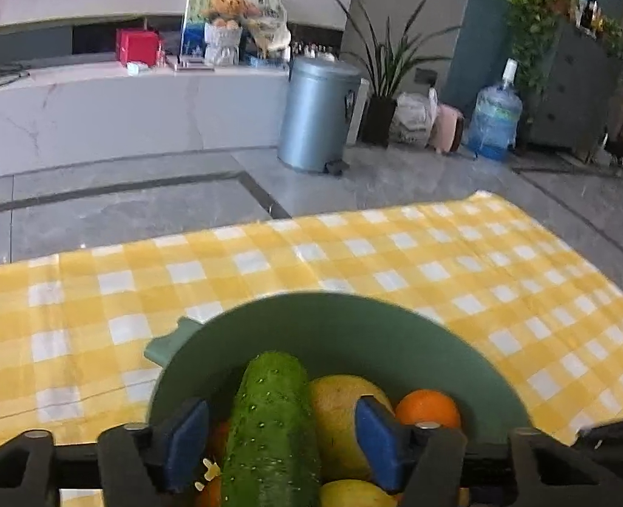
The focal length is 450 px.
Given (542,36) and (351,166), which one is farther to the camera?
(542,36)

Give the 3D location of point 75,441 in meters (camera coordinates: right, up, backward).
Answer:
(-0.142, -0.111, -0.230)

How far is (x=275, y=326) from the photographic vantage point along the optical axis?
25.8cm

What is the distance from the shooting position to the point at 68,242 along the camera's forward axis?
1055 mm

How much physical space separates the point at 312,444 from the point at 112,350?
7.42 inches

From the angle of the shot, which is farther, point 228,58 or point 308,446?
point 228,58

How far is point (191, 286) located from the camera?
1.223ft

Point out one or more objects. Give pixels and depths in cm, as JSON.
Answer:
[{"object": "cucumber", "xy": [270, 443], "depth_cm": 15.9}, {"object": "green bowl", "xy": [340, 323], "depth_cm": 27.3}]

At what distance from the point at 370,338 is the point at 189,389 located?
0.118 m

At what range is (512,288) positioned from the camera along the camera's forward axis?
48.1 cm

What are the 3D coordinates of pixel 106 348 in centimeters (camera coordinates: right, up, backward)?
(-14.7, -6.6, -29.7)

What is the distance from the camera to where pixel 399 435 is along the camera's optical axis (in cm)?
10.3

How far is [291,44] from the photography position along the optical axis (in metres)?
1.801

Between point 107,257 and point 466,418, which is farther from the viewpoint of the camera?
point 107,257

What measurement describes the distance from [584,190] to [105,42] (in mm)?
2817

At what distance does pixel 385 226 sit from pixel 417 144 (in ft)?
5.948

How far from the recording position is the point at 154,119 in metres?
1.466

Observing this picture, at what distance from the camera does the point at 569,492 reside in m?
0.063
